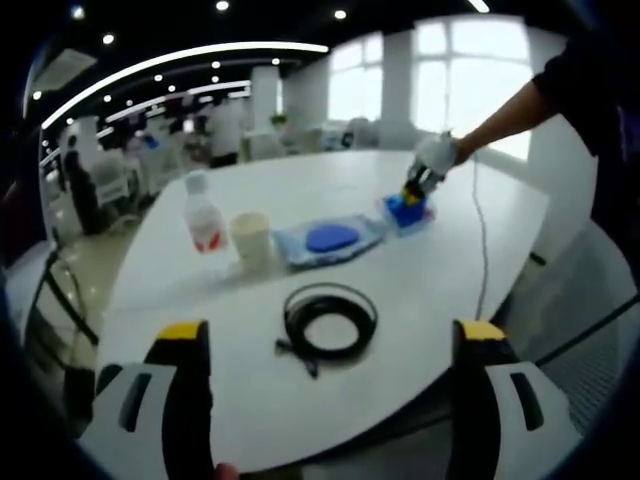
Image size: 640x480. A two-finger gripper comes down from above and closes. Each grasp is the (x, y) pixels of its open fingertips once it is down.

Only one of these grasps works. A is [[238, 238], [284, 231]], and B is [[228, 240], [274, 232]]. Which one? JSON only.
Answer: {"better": "B", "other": "finger_hits_object"}

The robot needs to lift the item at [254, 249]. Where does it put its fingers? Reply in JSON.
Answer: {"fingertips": [[226, 244], [276, 233]]}

